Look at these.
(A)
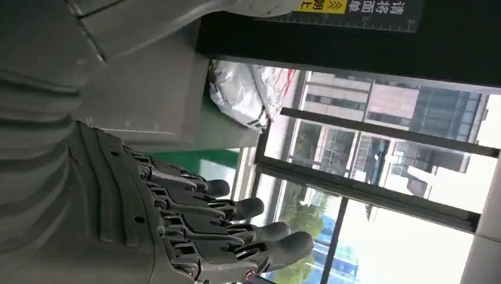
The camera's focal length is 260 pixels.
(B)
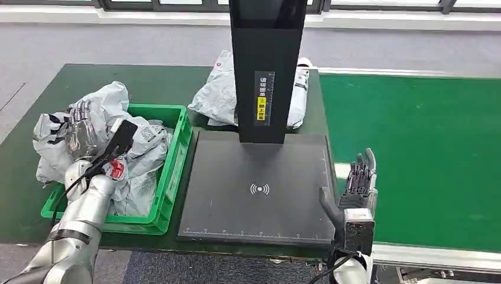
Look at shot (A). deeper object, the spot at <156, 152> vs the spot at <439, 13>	The spot at <156, 152>.
